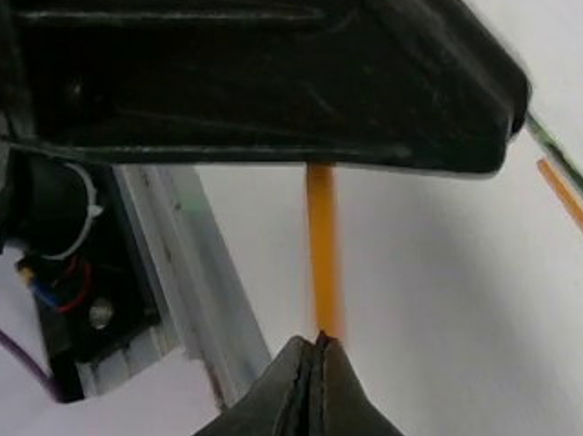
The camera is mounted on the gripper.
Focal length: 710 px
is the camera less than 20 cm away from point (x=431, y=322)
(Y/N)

N.

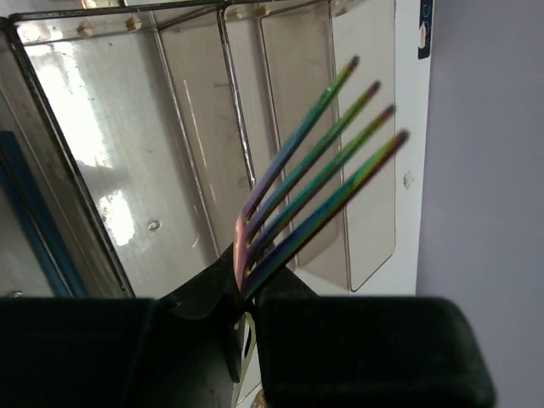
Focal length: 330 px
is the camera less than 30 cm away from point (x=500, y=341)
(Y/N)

N.

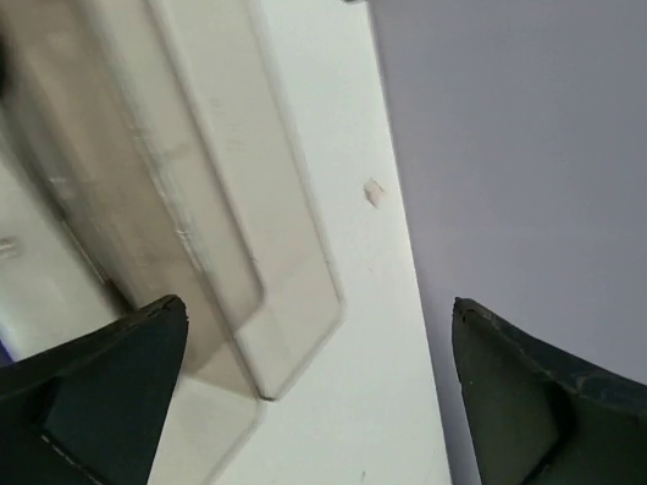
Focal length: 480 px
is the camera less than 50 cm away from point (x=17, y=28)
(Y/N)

Y.

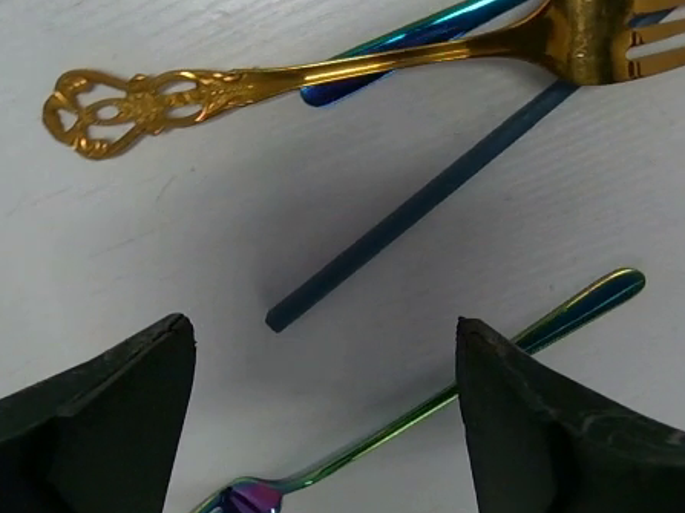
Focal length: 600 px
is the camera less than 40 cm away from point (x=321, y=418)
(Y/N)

Y.

